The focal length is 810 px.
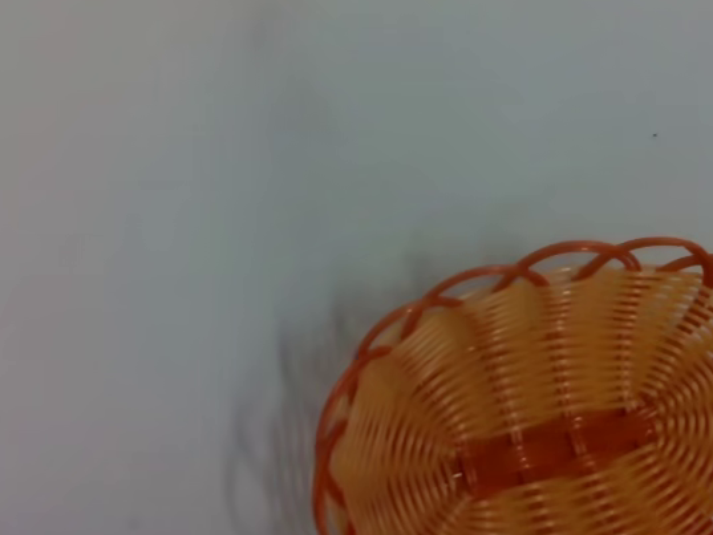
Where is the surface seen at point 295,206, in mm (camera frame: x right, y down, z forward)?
(-22, -22, 294)

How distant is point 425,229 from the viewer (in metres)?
0.30

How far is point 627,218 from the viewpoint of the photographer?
29.9 cm

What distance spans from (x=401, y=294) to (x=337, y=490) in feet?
0.23

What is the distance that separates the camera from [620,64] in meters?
0.31

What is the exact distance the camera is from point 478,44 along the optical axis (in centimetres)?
30.7

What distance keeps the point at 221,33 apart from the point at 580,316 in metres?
0.16

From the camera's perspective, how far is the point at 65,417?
275 mm

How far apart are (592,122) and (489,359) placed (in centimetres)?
10.3

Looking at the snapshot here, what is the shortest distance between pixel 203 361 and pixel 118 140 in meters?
0.09

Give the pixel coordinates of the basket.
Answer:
(571, 428)

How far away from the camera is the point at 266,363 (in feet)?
0.93

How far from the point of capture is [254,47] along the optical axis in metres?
0.30

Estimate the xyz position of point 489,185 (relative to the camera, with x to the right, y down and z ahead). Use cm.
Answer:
(4.9, -3.0, 29.9)

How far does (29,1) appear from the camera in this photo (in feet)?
0.98
